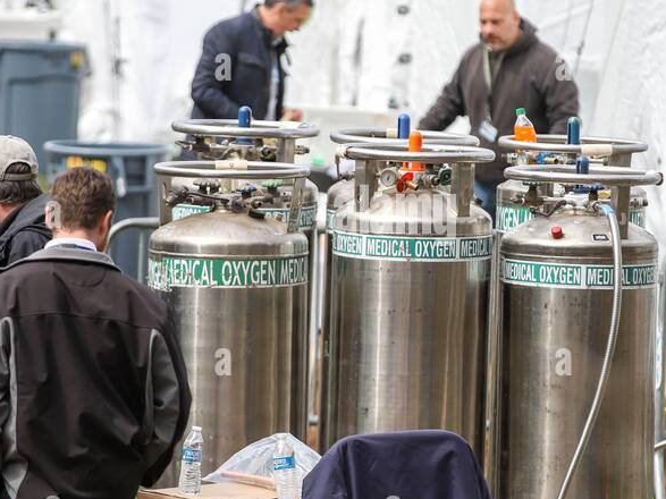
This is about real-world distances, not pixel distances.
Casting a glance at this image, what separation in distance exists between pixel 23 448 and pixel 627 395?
425cm

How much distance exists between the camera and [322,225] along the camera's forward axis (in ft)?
54.0

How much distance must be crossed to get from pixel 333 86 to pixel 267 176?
62.8 feet

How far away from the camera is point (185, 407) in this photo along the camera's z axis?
1133 centimetres

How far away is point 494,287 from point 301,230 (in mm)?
1028

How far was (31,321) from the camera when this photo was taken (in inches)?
434

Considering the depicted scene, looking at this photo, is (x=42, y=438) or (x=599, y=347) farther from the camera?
(x=599, y=347)

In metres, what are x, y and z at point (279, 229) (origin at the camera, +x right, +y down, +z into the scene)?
(-0.21, -0.08, 14.91)

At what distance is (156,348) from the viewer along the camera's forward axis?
11212 mm

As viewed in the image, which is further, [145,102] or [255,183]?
[145,102]

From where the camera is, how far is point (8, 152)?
1354 centimetres

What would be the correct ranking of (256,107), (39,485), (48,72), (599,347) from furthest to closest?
(48,72) > (256,107) > (599,347) > (39,485)

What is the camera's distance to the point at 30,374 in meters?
11.0

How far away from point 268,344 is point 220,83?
730 centimetres

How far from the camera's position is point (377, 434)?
38.0ft

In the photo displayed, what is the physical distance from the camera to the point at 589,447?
576 inches

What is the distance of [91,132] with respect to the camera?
39.8 meters

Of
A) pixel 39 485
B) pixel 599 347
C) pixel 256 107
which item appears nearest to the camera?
pixel 39 485

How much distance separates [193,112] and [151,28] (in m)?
16.7

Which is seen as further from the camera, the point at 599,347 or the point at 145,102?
the point at 145,102

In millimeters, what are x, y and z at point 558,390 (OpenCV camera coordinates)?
(894, 559, 14617)

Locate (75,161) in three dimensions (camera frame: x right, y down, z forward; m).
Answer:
(-1.76, -0.60, 25.26)

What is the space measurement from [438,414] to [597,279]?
0.85 metres
